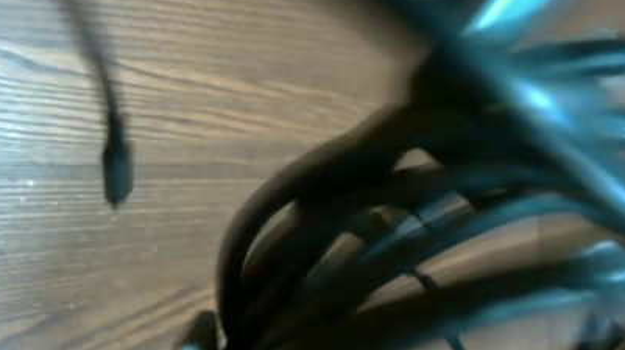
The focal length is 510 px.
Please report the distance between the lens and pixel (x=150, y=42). 36 centimetres
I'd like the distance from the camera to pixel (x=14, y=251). 28 centimetres
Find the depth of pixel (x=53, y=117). 30 centimetres
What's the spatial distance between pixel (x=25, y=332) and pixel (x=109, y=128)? 14 centimetres
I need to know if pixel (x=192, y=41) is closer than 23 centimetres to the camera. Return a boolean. false
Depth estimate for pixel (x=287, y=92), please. 47 centimetres
